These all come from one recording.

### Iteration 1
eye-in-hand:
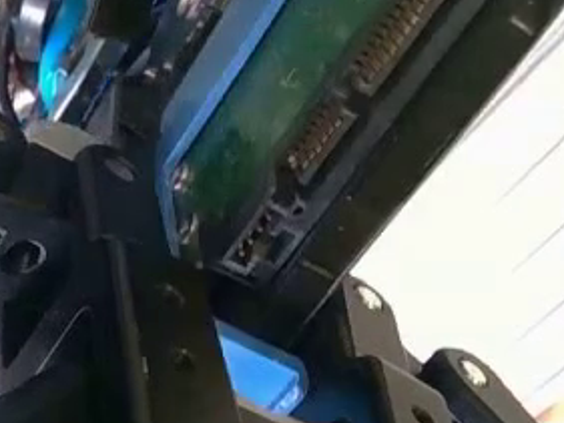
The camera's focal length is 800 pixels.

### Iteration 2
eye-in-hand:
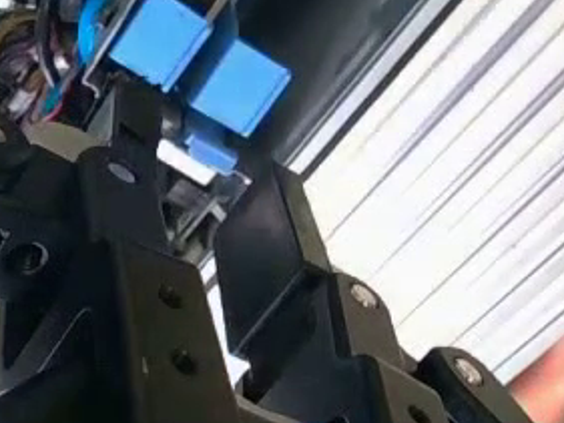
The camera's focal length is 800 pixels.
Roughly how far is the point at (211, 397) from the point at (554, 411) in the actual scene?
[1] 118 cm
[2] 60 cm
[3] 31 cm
2
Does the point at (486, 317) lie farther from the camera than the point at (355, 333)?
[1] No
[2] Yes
2
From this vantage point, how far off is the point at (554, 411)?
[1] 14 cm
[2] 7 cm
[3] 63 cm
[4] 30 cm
3
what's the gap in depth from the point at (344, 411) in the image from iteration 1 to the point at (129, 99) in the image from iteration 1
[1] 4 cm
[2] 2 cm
1
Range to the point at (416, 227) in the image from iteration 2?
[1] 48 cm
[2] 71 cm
1
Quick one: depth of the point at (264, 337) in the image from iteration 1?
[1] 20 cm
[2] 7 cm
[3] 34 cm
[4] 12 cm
4
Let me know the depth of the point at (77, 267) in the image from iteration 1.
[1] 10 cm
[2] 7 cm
1
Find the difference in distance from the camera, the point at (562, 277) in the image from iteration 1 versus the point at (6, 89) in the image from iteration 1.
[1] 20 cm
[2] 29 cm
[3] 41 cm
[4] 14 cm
1
